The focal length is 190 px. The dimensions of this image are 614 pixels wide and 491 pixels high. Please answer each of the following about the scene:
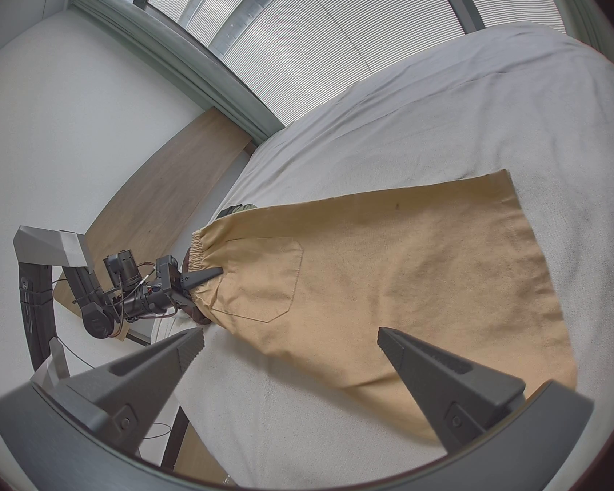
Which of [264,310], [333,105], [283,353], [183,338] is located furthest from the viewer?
[333,105]

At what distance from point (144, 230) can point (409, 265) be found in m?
1.02

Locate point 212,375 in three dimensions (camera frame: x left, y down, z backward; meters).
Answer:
(0.171, 0.249, -0.288)

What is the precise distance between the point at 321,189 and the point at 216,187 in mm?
881

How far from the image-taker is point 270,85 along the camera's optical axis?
98.5 centimetres

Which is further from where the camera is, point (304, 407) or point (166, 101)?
point (166, 101)

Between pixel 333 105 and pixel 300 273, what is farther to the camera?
pixel 333 105

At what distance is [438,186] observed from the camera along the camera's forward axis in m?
0.18

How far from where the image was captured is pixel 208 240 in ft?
0.98

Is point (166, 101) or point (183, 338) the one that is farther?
point (166, 101)

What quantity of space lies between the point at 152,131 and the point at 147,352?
4.429ft

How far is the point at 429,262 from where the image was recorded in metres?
0.17

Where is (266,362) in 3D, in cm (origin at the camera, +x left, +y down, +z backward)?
(5.5, 17.0, -24.4)

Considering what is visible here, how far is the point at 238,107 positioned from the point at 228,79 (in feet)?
0.66

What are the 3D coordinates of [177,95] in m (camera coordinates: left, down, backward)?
(0.902, -1.066, -0.909)

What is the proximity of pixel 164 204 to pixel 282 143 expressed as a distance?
68.6cm

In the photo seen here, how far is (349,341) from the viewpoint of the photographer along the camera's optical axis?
0.545 ft

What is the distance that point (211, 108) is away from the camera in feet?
3.41

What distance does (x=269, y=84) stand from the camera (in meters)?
0.97

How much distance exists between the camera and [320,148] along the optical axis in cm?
52.9

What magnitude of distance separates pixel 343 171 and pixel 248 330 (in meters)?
0.35

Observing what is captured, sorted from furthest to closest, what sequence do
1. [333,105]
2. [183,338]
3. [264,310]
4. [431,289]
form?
[333,105] → [264,310] → [431,289] → [183,338]

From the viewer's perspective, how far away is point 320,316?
196 mm
